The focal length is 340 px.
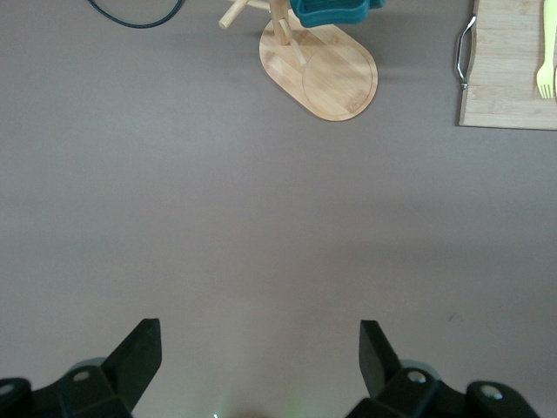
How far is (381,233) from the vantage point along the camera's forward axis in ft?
2.06

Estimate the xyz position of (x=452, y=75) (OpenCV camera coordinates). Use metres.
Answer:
(0.298, -0.238, 0.580)

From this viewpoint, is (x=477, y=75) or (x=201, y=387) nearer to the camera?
(x=477, y=75)

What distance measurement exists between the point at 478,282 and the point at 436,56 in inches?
16.56

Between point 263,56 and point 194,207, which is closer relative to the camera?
point 263,56

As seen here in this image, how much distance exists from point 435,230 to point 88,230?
0.66m

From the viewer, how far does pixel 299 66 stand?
580 mm

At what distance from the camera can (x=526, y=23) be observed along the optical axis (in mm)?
547

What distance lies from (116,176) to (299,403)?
22.89 inches

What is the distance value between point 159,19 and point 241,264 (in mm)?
461

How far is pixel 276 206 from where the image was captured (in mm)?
628

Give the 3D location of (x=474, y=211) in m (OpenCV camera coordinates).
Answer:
(0.355, -0.003, 0.615)

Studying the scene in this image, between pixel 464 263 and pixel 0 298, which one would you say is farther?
pixel 0 298

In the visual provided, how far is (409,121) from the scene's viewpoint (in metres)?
0.59

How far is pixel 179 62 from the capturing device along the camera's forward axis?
594mm

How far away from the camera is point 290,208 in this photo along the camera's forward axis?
0.63m

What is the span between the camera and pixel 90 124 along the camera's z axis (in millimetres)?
617
